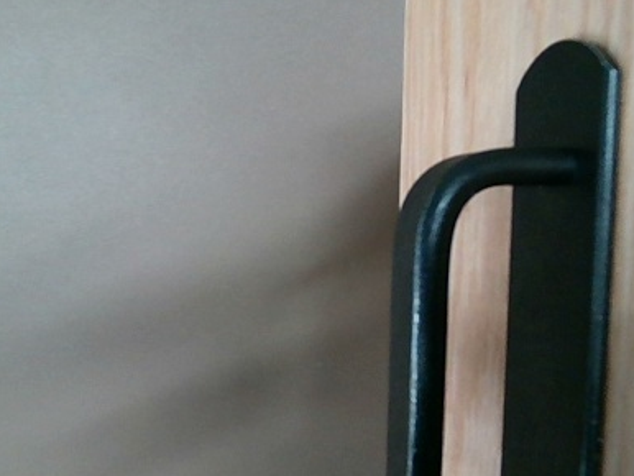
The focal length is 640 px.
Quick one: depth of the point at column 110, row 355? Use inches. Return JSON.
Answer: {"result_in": 13}
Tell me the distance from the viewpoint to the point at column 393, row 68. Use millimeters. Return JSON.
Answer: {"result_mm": 374}
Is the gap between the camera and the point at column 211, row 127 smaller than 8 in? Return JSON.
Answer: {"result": false}
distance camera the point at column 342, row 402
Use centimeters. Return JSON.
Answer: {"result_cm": 38}
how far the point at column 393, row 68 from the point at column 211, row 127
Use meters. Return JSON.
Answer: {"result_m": 0.11}
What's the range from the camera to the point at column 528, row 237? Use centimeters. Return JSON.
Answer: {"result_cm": 15}
